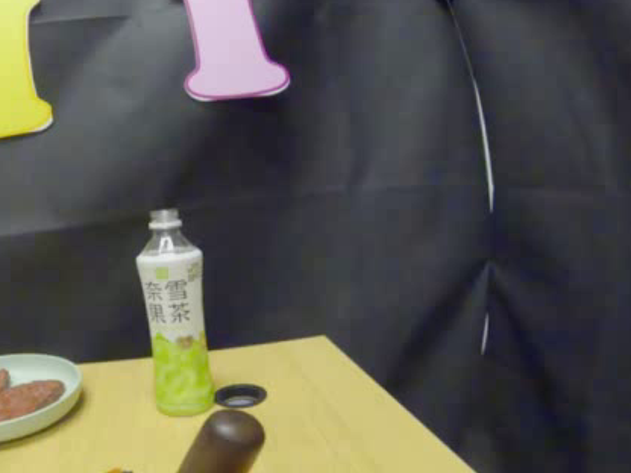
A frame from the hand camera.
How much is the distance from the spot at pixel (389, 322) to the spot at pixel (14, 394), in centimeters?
approx. 58.3 cm
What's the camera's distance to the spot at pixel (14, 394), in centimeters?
approx. 40.7 cm
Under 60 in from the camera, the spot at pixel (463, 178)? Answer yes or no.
yes
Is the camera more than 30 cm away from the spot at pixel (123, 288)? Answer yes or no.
yes
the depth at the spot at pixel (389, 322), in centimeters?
approx. 80.1 cm
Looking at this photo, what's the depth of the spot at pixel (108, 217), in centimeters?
approx. 66.2 cm
